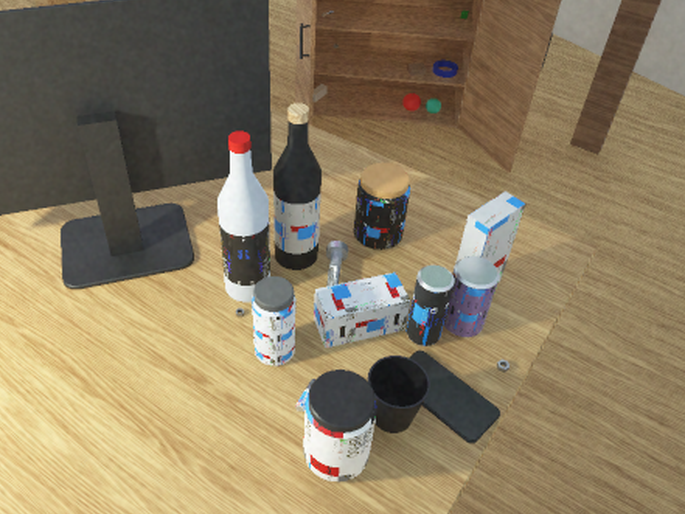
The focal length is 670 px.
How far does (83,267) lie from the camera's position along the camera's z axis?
110.0 cm

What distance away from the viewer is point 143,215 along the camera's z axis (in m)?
1.199

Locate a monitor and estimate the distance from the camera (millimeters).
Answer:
[79,114], 946 millimeters

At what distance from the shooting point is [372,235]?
1.157 meters

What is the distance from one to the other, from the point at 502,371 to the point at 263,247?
406 mm

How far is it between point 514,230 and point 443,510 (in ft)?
1.421

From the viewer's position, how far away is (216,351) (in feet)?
3.320

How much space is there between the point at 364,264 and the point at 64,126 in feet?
1.750

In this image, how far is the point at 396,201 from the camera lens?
1104mm

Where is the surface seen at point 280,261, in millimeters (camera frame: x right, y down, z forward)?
(-107, 8, 1140)

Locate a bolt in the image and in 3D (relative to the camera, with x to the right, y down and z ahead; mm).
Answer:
(336, 258), at (-11, 2, 1125)

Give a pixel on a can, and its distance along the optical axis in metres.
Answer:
(429, 305), 0.971 metres

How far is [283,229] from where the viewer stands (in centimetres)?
107.8

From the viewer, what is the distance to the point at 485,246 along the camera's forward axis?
3.310ft

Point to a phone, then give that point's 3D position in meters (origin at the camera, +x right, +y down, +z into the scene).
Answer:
[455, 401], at (0.161, 0.206, 0.970)

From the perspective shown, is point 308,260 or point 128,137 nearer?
point 128,137

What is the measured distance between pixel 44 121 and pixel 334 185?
1.834ft

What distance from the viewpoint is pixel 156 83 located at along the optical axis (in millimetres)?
952

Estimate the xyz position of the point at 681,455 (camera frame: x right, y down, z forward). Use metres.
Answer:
(0.915, 0.537, 1.883)
